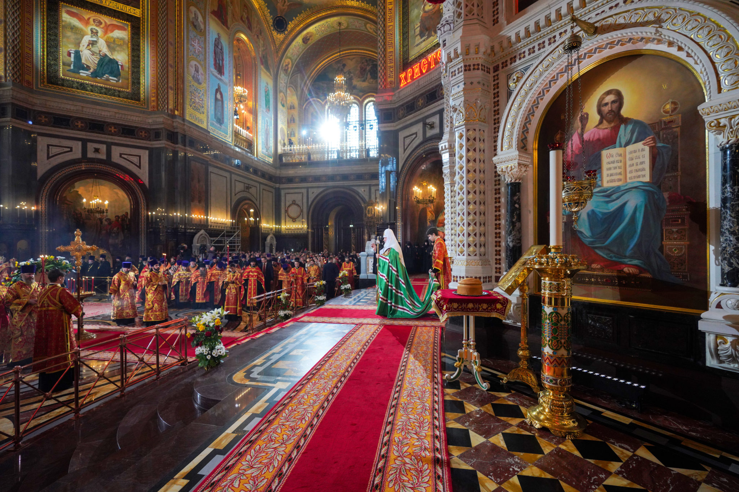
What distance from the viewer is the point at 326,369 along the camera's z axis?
176 inches

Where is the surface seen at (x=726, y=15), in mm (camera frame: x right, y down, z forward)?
(3391, -2188, 3184)

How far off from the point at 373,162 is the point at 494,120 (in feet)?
62.4

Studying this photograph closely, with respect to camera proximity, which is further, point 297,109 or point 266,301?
point 297,109

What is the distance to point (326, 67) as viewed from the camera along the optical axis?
90.0ft

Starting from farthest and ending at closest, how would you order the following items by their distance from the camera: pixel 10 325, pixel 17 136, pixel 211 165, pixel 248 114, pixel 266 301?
1. pixel 248 114
2. pixel 211 165
3. pixel 17 136
4. pixel 266 301
5. pixel 10 325

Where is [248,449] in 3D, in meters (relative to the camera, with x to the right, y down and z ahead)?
(-0.97, 1.64, 2.71)

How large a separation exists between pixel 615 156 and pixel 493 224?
6.09 feet

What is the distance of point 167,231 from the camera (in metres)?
15.9

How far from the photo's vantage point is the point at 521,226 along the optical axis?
5.14m

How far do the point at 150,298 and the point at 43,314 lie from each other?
3.81m

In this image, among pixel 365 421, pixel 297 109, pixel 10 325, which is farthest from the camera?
pixel 297 109

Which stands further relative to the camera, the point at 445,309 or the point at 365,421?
the point at 445,309

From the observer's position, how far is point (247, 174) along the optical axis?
21.8 metres

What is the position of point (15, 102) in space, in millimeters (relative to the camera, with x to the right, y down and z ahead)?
(-13755, -5578, 13031)

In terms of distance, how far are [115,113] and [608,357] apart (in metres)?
19.8

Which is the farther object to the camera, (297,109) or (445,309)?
(297,109)

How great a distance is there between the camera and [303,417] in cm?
321

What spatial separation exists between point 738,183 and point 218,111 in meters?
21.4

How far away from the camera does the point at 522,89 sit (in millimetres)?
4957

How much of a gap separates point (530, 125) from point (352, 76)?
82.1 ft

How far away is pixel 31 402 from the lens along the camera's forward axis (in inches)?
178

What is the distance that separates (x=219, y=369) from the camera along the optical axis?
4691 mm
